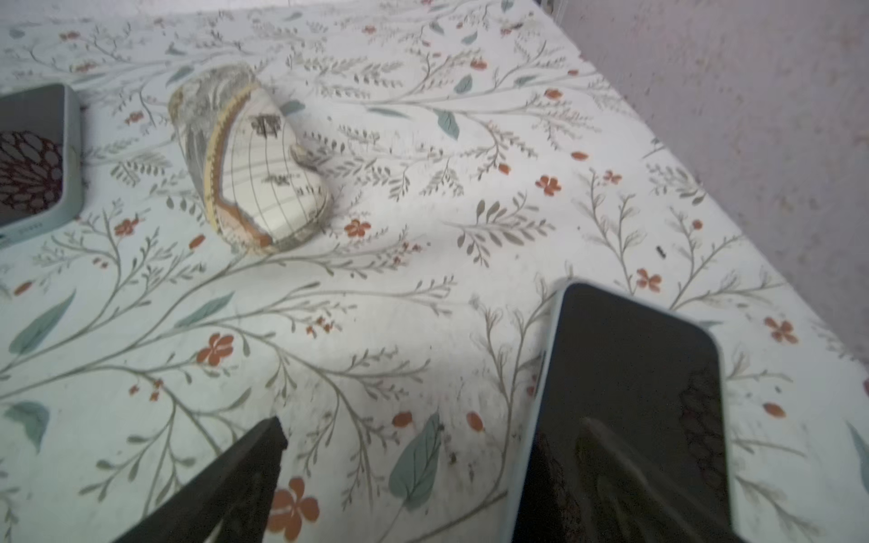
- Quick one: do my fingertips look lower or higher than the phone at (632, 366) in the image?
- In the image, the fingertips appear lower than the phone at (632, 366).
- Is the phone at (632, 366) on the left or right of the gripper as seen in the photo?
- Easy: right.
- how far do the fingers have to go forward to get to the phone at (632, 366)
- The phone at (632, 366) is 1.6 inches ahead.
